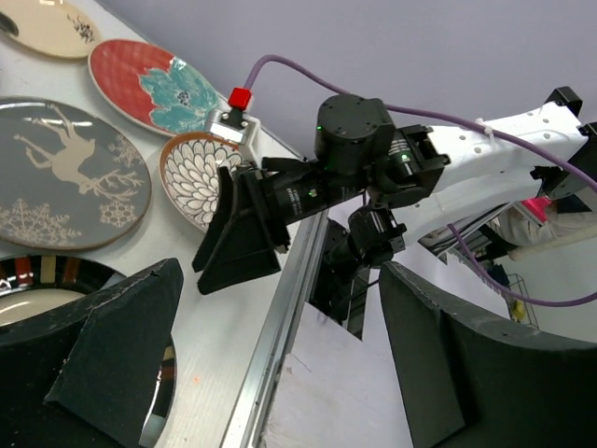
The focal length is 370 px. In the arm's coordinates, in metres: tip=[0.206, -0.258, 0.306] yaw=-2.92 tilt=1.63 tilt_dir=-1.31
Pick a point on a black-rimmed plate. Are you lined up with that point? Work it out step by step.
Black-rimmed plate: at (38, 284)
Spot straight below the gripper: (106, 431)
Gap right in the image ~ -0.105 m
Gap up in the image ~ 0.105 m
Image right, in the arm's axes = (cos(yaw), sin(yaw)) = (cos(-2.92), sin(-2.92)) = (-0.976, -0.220)
Image up, in the arm's axes = (-sin(yaw), cos(yaw)) = (0.220, -0.976)
Move = gap right * image right + gap up * image up = -0.105 * (-0.976, -0.220) + 0.105 * (0.220, -0.976) = (0.126, -0.079) m
New position = tip + move = (0.206, -0.258) + (0.126, -0.079) = (0.332, -0.337) m
Distance to move = sqrt(0.126**2 + (-0.079)**2) = 0.149 m
Lined up (within 0.02 m)? 0.149 >= 0.02, so no
